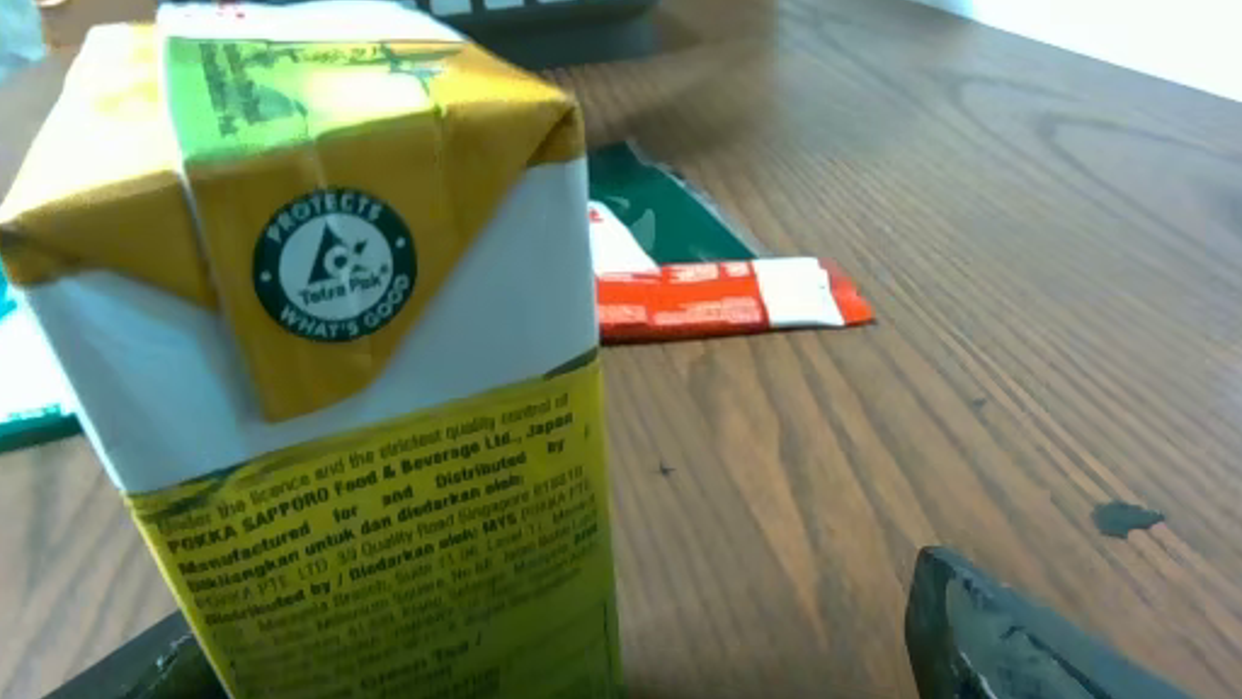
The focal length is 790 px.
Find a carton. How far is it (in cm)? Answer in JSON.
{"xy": [289, 224], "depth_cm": 5.1}
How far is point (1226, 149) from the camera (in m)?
0.36
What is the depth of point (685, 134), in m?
0.43
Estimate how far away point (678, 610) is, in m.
0.17
